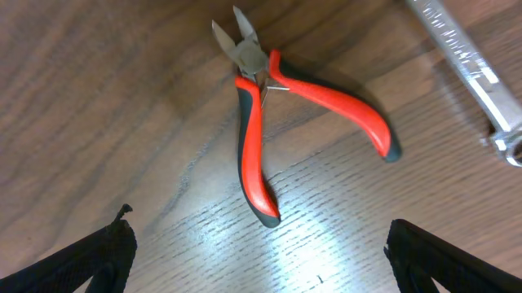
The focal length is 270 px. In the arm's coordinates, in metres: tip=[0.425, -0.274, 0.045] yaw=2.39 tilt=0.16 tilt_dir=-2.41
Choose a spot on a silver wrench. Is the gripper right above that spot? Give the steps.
Silver wrench: pixel (497, 101)
Going straight down, the gripper lands at: (257, 191)
Gap right in the image: about 0.110 m
Gap up in the image: about 0.047 m
Image right, in the arm's axes = (cos(yaw), sin(yaw)) = (cos(2.39), sin(2.39)) = (-0.731, 0.683)
Image up, in the arm's axes = (-sin(yaw), cos(yaw)) = (-0.683, -0.731)
Move = gap right * image right + gap up * image up = 0.110 * (-0.731, 0.683) + 0.047 * (-0.683, -0.731) = (-0.113, 0.041) m
Goal = tip + move = (0.425, -0.274) + (-0.113, 0.041) = (0.312, -0.233) m
Distance to move = sqrt((-0.113)^2 + 0.041^2) = 0.120 m
Lined up (within 0.02 m)? 0.120 >= 0.02, so no
